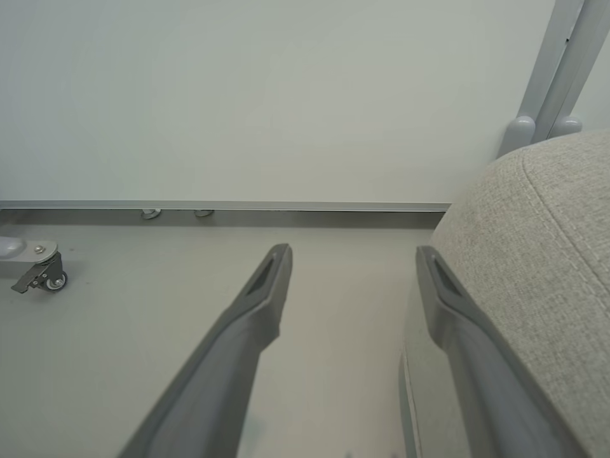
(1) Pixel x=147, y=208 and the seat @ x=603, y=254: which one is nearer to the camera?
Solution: Going with the seat @ x=603, y=254.
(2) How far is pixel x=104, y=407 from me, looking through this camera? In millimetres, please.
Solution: It's about 420 mm away.
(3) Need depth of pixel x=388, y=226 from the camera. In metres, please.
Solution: Pixel x=388, y=226 sits about 0.612 m away.
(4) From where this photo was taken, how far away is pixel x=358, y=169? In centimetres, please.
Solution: Somewhere near 51.0 cm.
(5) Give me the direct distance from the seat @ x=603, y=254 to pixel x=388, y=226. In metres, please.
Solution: Straight line: 0.502 m.
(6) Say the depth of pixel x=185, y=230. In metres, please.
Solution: Estimated at 0.661 m.
